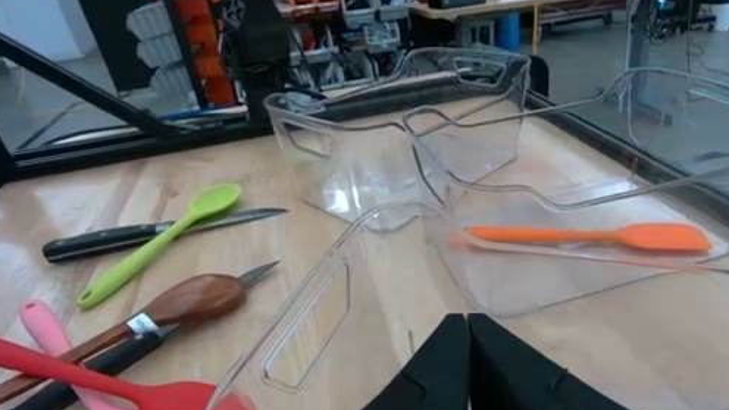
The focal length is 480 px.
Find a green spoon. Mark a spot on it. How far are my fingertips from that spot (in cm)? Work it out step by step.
Where the fingertips would meet: at (462, 333), depth: about 10.9 cm
Green spoon: at (216, 197), depth: about 51.0 cm
Ahead = object depth - fingertip depth = 51.0 - 10.9 = 40.1 cm
Right of the fingertips: about -22.5 cm
Down from the fingertips: about -7.7 cm
Total distance = sqrt(ahead^2 + right^2 + down^2) = sqrt(40.1^2 + (-22.5)^2 + (-7.7)^2) = 46.6 cm
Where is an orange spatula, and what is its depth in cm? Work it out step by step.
Location: (647, 235)
Edge pixels: (466, 230), (705, 238)
Apparent size = sqrt((705 - 466)^2 + (238 - 230)^2) = 239 px
Real size: about 19.4 cm
Depth = focal length * real size / apparent size = 480 * 19.4 / 239 = 39.0 cm
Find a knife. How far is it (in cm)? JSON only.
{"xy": [102, 241], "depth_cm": 45.0}
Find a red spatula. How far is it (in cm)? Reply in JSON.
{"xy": [171, 403], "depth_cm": 27.9}
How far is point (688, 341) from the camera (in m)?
0.300
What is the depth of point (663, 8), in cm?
328.5
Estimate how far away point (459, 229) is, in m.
0.426
